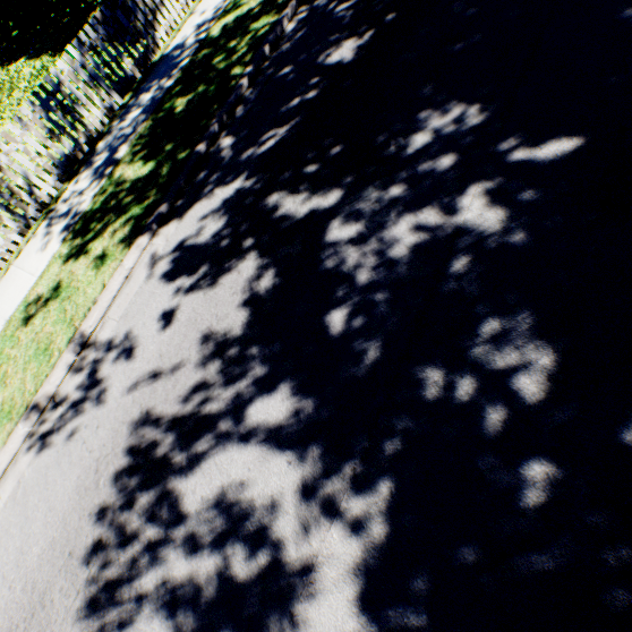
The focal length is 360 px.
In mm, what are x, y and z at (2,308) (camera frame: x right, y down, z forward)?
(-5596, -135, 6440)

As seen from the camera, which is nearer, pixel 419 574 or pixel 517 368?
pixel 419 574

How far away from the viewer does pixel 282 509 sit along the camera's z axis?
3277mm

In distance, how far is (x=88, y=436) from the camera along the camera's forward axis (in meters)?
4.56

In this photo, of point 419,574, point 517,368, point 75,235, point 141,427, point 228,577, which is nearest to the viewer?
point 419,574

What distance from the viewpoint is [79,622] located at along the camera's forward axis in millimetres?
3623

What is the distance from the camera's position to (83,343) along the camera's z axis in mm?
5276

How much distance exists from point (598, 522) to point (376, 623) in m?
1.71

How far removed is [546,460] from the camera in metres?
2.68

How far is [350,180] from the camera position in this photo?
4.50 meters

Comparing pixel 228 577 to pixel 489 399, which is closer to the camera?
pixel 489 399

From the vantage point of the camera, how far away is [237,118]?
6080mm

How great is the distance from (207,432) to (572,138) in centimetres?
476

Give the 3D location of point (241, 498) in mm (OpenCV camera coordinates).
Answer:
(-706, 1739, 3462)

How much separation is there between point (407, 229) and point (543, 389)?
6.57ft

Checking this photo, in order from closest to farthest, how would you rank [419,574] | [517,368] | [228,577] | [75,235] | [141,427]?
[419,574] → [517,368] → [228,577] → [141,427] → [75,235]

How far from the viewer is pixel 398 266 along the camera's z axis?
377 cm

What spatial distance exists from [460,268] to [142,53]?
8.79 metres

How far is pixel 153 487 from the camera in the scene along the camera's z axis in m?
3.89

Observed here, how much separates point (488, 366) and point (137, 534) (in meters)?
3.83

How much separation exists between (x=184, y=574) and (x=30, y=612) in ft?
6.73

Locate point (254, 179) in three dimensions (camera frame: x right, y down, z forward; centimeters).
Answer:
(-90, -199, 526)
